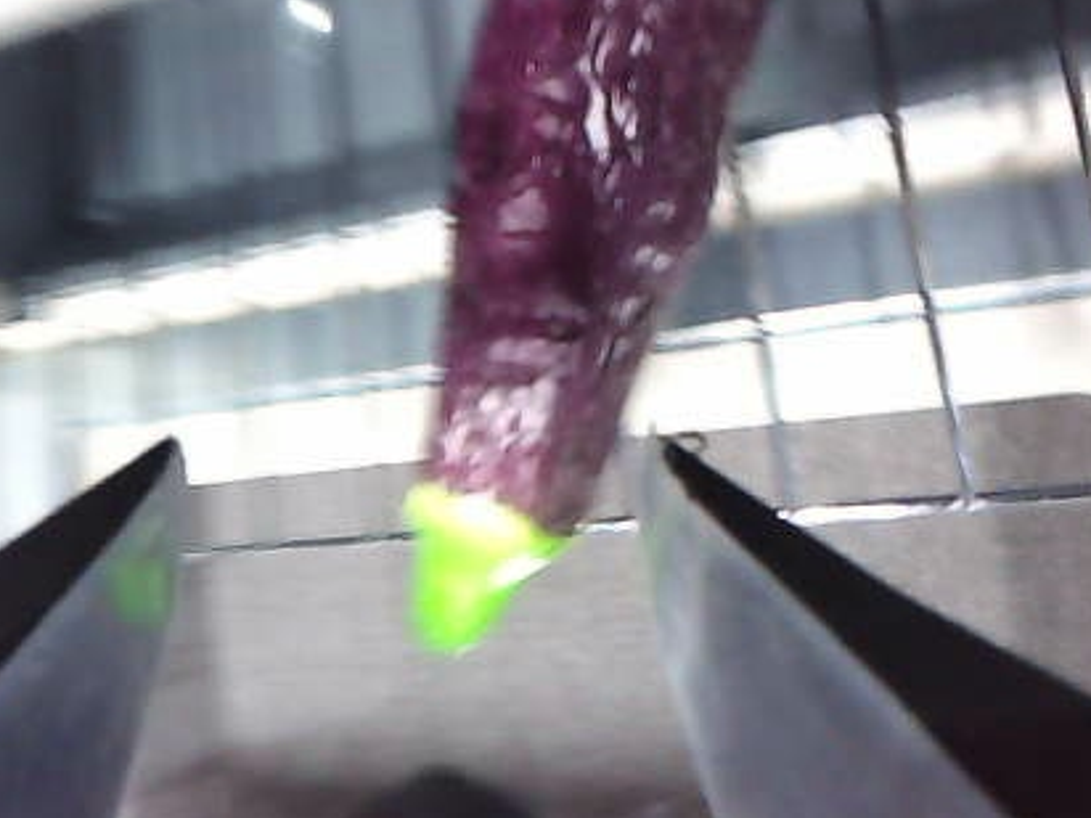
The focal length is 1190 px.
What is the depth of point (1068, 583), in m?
0.217
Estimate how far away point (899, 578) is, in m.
0.230
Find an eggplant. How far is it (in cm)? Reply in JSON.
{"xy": [602, 173], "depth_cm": 14.9}
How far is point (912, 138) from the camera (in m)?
0.224
